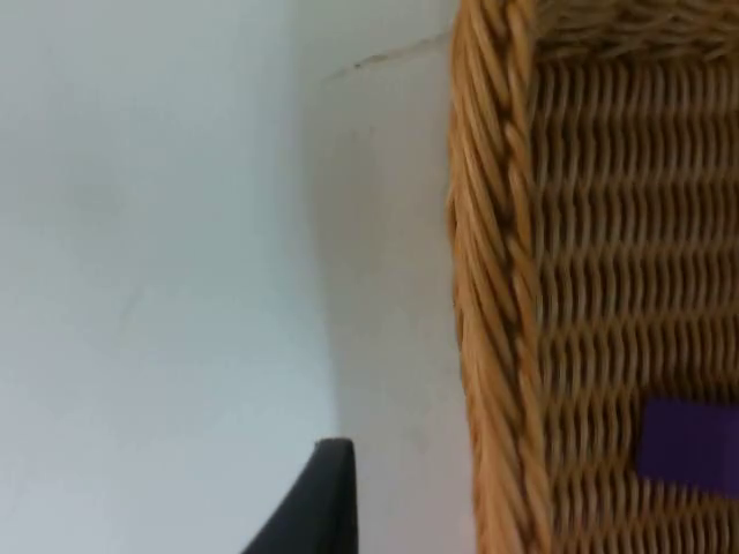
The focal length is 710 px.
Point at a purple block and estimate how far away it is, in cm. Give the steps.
Position in the image: (688, 447)
Opposite edges: (687, 485), (696, 404)
Span in the image = √((696 − 687)² + (485 − 404)²) = 81 px
Actual span ≈ 2.8 cm
Depth = focal length × actual span / span in the image = 710 × 2.8 / 81 = 24.5 cm
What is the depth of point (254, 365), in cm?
21.1
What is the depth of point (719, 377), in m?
0.26
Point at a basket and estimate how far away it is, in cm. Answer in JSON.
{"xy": [594, 204], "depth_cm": 24.0}
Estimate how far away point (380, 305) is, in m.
0.22
